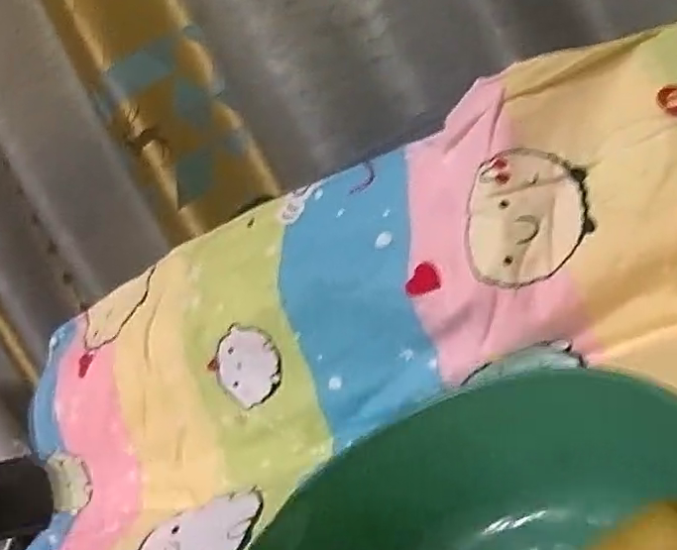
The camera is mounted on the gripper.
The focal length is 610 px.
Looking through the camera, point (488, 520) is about 26.5 cm away.
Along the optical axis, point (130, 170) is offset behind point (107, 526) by 46.5 cm.
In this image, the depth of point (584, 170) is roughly 39.4 cm.
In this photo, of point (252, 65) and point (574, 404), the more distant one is point (252, 65).
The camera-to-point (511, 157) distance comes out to 40.4 cm.
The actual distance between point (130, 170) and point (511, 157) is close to 84.1 cm.
